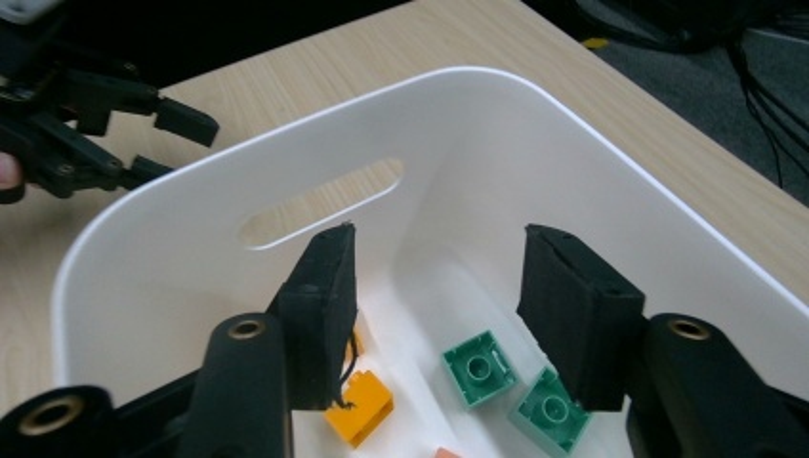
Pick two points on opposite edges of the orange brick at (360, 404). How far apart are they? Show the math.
Actual size: about 3.1 cm
Endpoints: (335, 430), (382, 383)
Apparent size = sqrt((382 - 335)^2 + (430 - 383)^2) = 66 px
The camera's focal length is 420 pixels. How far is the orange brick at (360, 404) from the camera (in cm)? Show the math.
Depth = focal length * actual size / apparent size = 420 * 3.1 / 66 = 19.7 cm
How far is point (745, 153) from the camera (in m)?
1.16
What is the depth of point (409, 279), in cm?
27.1
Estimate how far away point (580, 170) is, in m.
0.16
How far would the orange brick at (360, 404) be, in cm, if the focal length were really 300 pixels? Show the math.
Depth = focal length * actual size / apparent size = 300 * 3.1 / 66 = 14.1 cm
